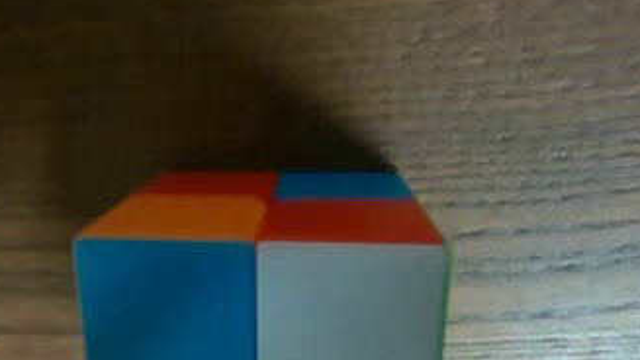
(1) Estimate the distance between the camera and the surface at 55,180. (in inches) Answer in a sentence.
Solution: In this image, the depth of the surface at 55,180 is roughly 5.2 inches.
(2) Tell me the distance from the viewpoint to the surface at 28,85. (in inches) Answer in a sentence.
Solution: In camera coordinates, the surface at 28,85 has a depth of 5.1 inches.
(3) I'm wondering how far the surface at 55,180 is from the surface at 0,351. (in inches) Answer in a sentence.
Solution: The distance of the surface at 0,351 from the surface at 55,180 is about 1.8 inches.
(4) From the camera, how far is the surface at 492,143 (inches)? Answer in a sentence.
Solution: The z-distance from the camera to the surface at 492,143 is 5.2 inches.
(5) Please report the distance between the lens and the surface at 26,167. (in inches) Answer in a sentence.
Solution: The surface at 26,167 has a depth from the camera of 5.2 inches.
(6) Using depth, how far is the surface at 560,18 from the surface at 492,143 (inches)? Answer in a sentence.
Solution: The estimated distance from the surface at 492,143 to the surface at 560,18 is 1.0 inches.
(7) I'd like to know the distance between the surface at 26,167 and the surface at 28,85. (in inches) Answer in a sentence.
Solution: The direct distance between the surface at 26,167 and the surface at 28,85 works out to 0.7 inches.
